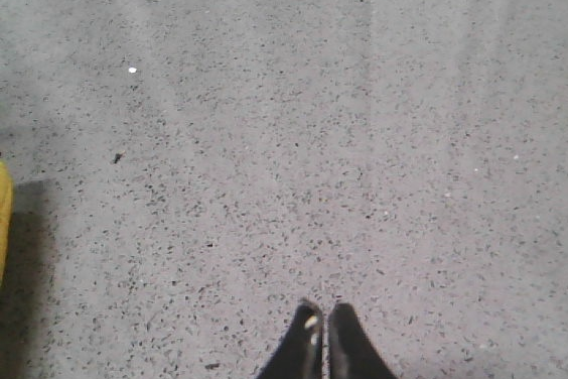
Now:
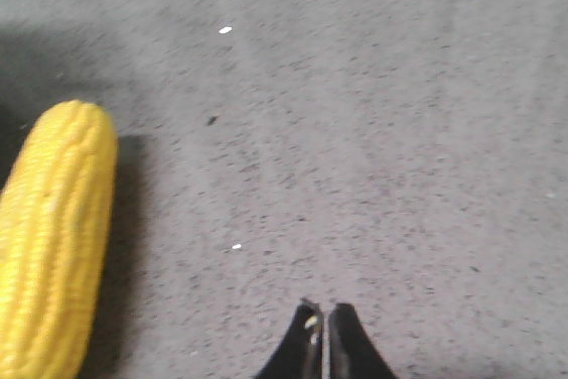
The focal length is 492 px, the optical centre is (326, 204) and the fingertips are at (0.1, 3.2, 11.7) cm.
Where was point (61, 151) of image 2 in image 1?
out of view
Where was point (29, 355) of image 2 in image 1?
out of view
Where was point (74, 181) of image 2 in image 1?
out of view
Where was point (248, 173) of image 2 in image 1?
[154, 206]
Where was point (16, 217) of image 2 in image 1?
out of view
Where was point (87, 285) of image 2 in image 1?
out of view
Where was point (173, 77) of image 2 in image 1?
[78, 119]
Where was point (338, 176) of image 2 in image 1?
[246, 199]
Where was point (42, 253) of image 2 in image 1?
out of view
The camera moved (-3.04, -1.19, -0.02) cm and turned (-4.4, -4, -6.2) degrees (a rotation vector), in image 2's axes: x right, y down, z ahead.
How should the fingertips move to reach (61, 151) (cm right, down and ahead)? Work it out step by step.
In image 1: out of view, so can't triangulate
Depth ≈ 23.6 cm
Right of the camera ≈ -12.5 cm
Down from the camera ≈ -2.5 cm
From the fingertips = (right, down, depth) - fingertips = (-12.5, -2.5, 23.6) - (0.1, 3.2, 11.7) = (-12.6, -5.7, 11.9) cm
Between the fingers? no
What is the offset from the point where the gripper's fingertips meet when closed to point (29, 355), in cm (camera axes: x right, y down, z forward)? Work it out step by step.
In image 1: out of view, so can't triangulate
Depth ≈ 18.6 cm
Right of the camera ≈ -11.1 cm
Down from the camera ≈ 5.6 cm
From the fingertips = (right, down, depth) - fingertips = (-11.1, 5.6, 18.6) - (0.1, 3.2, 11.7) = (-11.2, 2.4, 6.9) cm
Between the fingers? no
